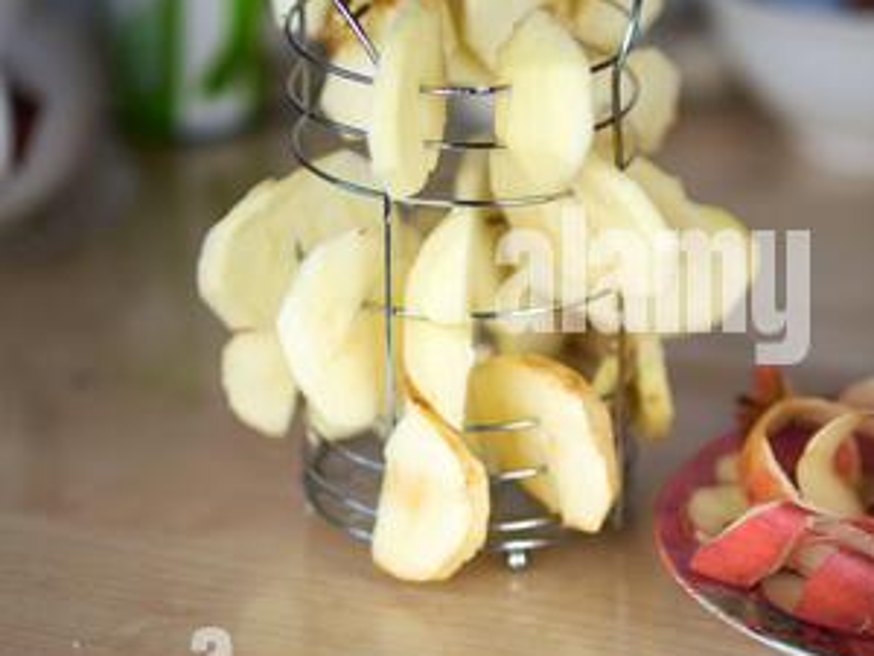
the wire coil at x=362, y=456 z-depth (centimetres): 100.1
